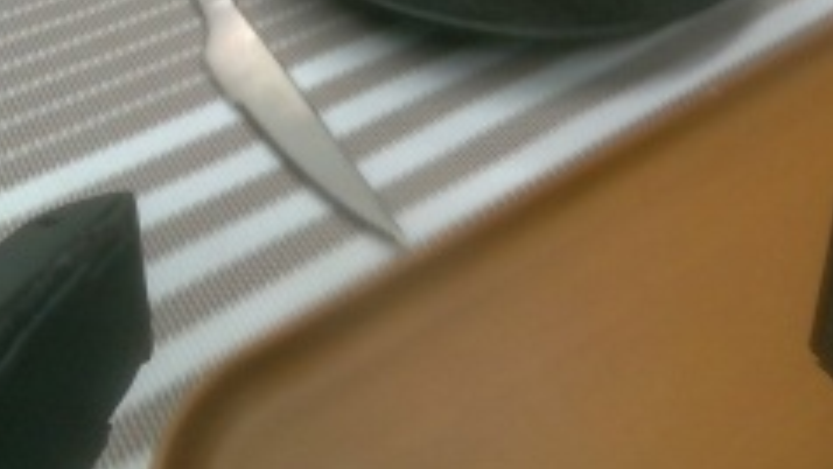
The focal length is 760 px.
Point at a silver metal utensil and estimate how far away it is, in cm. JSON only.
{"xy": [250, 75], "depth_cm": 24.0}
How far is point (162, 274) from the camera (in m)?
0.20
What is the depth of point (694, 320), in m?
0.19
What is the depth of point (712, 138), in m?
0.23
